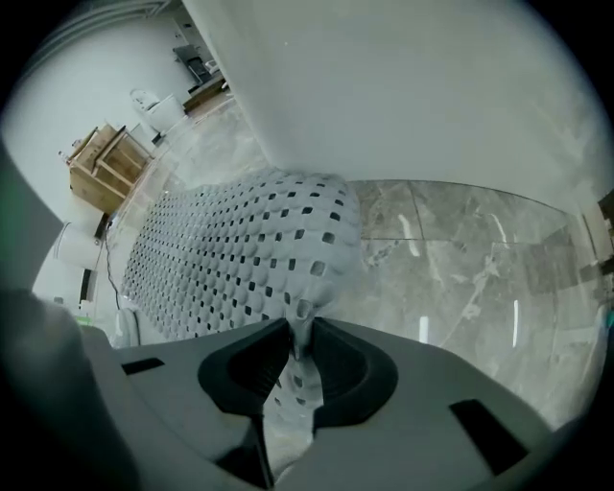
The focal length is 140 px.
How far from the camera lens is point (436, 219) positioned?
0.585ft

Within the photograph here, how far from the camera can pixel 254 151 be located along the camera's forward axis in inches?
13.18

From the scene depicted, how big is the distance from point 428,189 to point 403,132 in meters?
0.118

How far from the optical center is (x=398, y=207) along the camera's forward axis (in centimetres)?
19.7

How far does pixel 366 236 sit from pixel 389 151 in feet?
0.414

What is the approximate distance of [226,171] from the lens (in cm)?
33.2

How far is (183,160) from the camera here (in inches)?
18.93

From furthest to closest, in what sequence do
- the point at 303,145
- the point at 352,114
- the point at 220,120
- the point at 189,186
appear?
the point at 220,120 → the point at 189,186 → the point at 303,145 → the point at 352,114

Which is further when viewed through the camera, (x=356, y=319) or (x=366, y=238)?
(x=366, y=238)

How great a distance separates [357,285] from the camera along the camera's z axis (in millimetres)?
173

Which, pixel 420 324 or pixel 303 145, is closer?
pixel 420 324

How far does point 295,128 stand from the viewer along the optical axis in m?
0.154

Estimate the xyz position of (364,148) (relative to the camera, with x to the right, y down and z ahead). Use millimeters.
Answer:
(83, -133, 168)

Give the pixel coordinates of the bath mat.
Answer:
[231, 249]

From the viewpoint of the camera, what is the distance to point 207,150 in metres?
0.436

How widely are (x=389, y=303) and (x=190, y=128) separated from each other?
5.104 feet

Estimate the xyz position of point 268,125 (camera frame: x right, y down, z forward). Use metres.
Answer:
(-0.046, -0.162, 0.160)

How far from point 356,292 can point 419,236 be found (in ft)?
0.406
